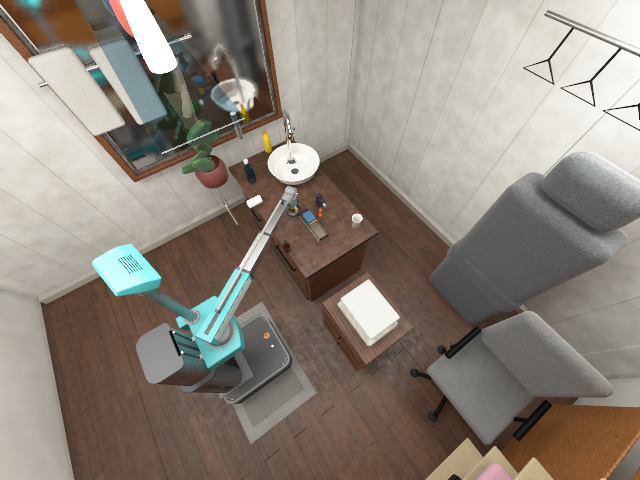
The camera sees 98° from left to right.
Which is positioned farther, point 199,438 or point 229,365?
point 199,438

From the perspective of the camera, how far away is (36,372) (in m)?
2.282

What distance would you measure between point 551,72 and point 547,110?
1.030ft

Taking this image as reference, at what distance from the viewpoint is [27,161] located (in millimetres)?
1863

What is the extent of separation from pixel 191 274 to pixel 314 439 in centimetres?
188.8

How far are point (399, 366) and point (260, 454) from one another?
1302 mm

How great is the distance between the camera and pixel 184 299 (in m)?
2.740

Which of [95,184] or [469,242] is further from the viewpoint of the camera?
[95,184]

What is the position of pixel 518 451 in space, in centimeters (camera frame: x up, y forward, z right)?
(-135.9, 179.0, 127.6)

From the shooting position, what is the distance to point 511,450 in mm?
1847

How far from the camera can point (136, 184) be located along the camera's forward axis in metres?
2.429

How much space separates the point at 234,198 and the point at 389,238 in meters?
1.824

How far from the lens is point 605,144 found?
1.518 meters

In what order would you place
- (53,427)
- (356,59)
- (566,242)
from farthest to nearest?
(356,59), (53,427), (566,242)

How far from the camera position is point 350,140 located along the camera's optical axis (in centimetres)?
364.7

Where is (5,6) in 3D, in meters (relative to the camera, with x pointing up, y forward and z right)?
(1.101, 1.313, -1.483)

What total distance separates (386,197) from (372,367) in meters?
1.875

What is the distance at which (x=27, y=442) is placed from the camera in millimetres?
1922

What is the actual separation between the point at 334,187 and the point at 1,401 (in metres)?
2.832

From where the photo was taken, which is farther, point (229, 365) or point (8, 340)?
point (8, 340)

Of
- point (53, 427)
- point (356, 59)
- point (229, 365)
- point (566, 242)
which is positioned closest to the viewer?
point (566, 242)

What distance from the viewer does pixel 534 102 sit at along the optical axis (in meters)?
1.697

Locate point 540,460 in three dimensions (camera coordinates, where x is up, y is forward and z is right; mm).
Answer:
(-1259, 1590, 1259)
